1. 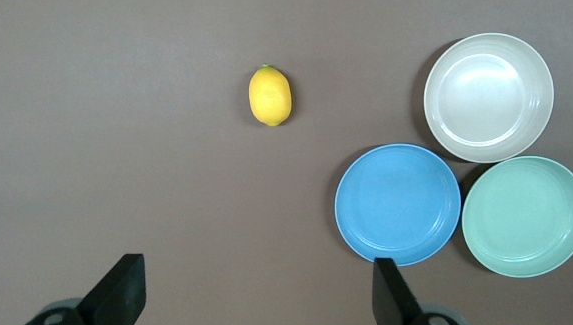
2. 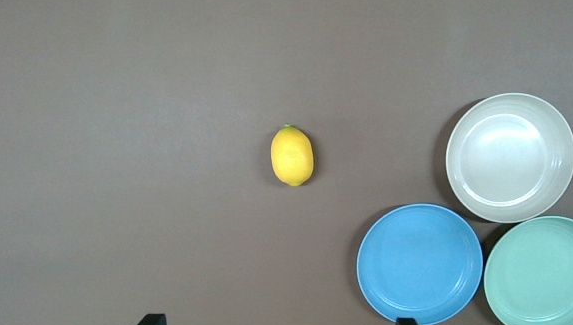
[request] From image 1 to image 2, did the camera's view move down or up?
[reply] up
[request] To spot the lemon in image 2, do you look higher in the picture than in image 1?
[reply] no
